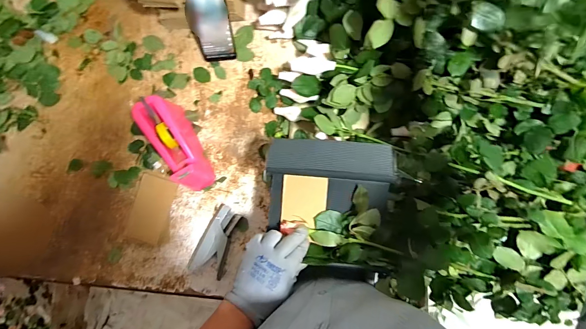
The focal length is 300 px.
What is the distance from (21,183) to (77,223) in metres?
0.16

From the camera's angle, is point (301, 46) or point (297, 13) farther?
point (301, 46)

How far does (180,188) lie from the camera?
0.68m

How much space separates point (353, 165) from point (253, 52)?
1.255 ft

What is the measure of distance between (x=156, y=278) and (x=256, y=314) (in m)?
0.35

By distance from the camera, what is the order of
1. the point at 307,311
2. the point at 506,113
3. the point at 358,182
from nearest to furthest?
1. the point at 307,311
2. the point at 358,182
3. the point at 506,113

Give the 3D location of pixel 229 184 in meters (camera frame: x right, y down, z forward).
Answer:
(-0.144, 0.045, 0.686)

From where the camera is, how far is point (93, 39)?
2.378ft

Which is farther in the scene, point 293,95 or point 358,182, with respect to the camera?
point 293,95

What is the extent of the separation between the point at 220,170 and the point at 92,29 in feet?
1.52

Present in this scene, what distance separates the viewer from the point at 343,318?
35.1cm

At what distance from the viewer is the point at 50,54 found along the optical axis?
2.371 ft

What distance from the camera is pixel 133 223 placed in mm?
687

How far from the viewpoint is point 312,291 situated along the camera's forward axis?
449mm

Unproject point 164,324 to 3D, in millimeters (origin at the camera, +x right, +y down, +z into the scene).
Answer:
(-460, 573, 1090)

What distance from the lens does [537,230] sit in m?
0.52

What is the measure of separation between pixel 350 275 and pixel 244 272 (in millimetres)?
256

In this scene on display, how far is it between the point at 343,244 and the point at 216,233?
0.28m

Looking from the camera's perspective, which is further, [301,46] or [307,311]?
[301,46]

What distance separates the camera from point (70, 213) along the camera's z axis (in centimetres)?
70.7

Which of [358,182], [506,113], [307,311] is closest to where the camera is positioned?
[307,311]

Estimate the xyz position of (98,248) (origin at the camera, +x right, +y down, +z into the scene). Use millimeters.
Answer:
(-431, 187, 673)

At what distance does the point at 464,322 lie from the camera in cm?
108.2
